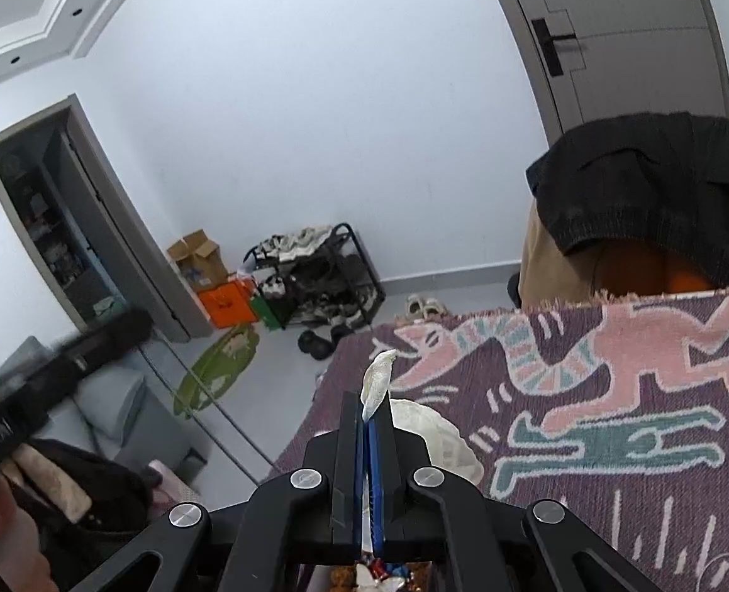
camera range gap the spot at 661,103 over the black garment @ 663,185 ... 0.59 m
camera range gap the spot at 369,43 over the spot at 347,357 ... 0.81 m
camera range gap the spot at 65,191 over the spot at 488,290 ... 0.48 m
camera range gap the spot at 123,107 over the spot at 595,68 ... 0.86 m
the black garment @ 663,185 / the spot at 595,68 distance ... 1.03 m
